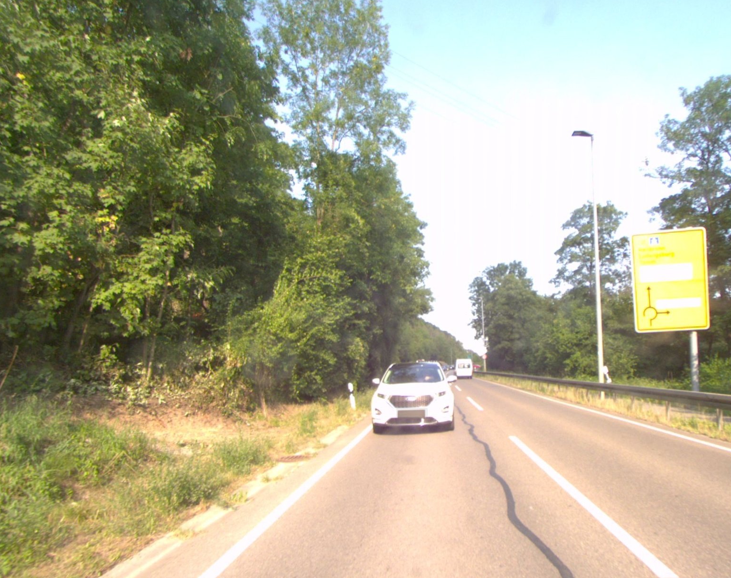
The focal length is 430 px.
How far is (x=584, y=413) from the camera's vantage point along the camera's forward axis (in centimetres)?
1230

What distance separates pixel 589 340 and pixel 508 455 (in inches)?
1008

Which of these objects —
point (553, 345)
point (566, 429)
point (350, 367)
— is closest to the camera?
point (566, 429)

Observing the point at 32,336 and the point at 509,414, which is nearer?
the point at 32,336

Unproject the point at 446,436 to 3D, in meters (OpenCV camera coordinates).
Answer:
(1.89, 3.38, 9.44)

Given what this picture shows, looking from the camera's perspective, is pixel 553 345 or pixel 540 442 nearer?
pixel 540 442

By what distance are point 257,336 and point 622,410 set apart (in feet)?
35.5

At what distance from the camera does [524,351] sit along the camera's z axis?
49.5 metres

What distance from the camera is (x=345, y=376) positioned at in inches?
719

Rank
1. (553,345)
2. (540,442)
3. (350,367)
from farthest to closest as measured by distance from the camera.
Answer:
(553,345)
(350,367)
(540,442)

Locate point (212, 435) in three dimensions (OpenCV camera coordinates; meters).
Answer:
(-3.40, 3.34, 10.04)

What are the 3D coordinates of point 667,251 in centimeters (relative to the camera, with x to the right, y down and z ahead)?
(1005, -134, 1346)

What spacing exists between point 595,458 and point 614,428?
11.6 ft

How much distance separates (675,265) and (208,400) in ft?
47.7

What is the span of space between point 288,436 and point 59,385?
14.2 feet

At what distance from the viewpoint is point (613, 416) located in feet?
37.4

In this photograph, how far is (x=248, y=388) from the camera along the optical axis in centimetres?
1258

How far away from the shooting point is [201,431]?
392 inches

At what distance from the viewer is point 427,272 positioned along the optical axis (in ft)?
74.4

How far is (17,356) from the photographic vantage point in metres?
8.72

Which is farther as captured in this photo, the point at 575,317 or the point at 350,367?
the point at 575,317

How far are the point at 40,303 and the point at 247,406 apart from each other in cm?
510

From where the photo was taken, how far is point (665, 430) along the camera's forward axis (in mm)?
8687
